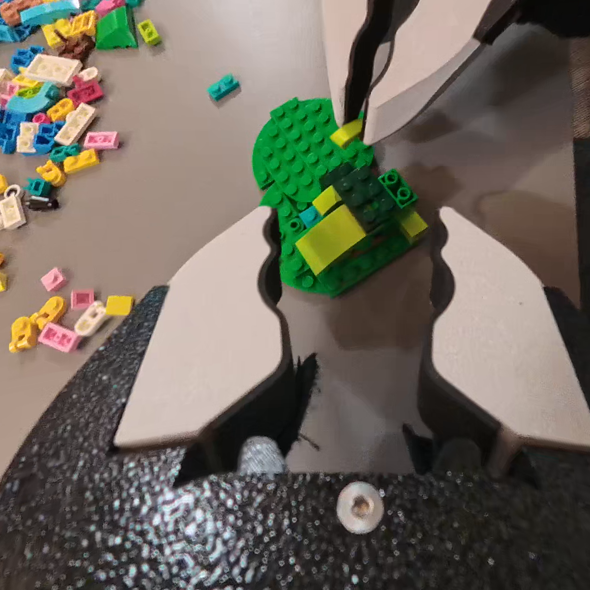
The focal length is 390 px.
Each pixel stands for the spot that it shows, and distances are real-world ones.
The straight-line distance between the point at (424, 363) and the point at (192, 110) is 0.190 m.
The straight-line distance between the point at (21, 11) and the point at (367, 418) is 0.298 m.
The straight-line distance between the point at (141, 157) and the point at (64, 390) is 0.159 m.
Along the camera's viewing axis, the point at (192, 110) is 0.205 m out.
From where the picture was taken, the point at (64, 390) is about 0.078 m away.
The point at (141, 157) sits 0.205 m from the camera.
